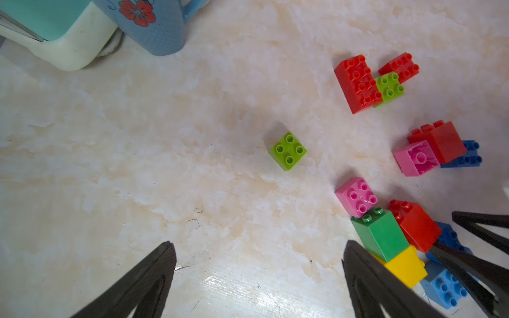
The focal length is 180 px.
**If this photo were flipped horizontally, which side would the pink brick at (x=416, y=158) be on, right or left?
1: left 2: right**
1

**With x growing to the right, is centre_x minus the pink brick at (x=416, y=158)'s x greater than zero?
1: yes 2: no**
2

